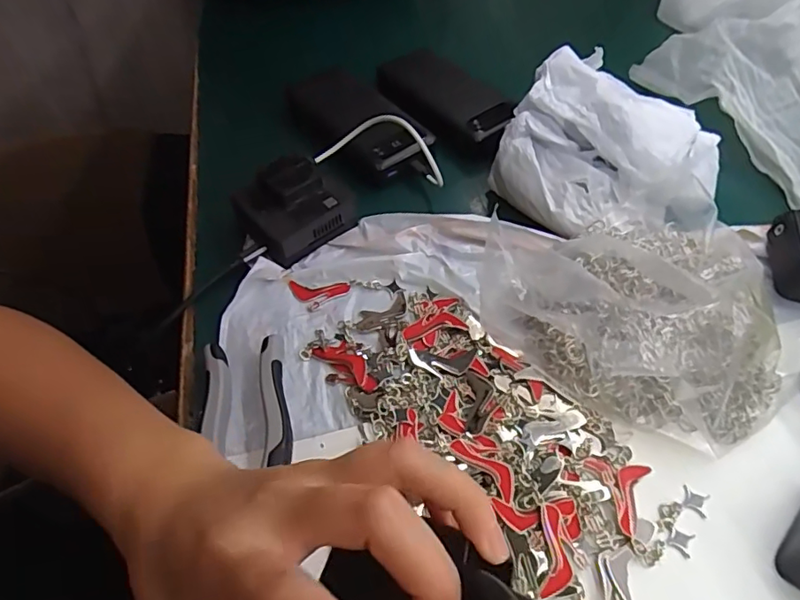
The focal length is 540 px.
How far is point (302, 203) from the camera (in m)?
0.403
